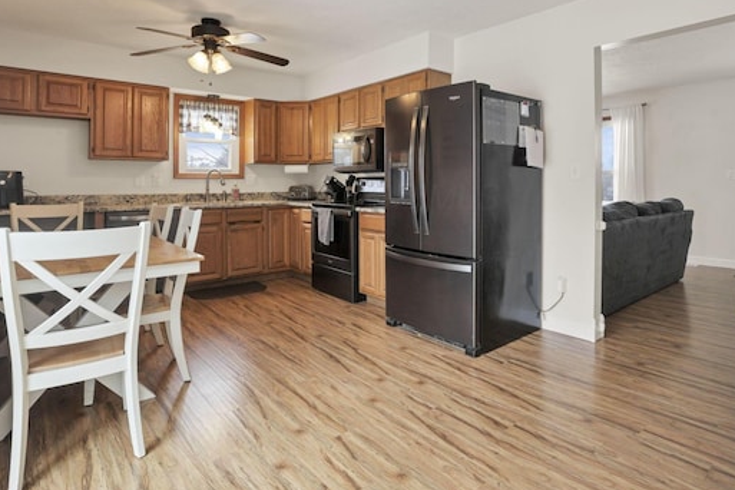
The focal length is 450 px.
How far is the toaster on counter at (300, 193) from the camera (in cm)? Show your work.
Edges: (287, 192), (317, 192)
True size ≈ 37.5 cm
Size in the image = 317 - 287 = 30 px
Depth = focal length × true size / size in the image = 450 × 37.5 / 30 = 562.5 cm
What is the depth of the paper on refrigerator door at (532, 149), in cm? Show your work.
Edges: (531, 126), (531, 167)
True size ≈ 29.4 cm
Size in the image = 167 - 126 = 41 px
Depth = focal length × true size / size in the image = 450 × 29.4 / 41 = 322.7 cm
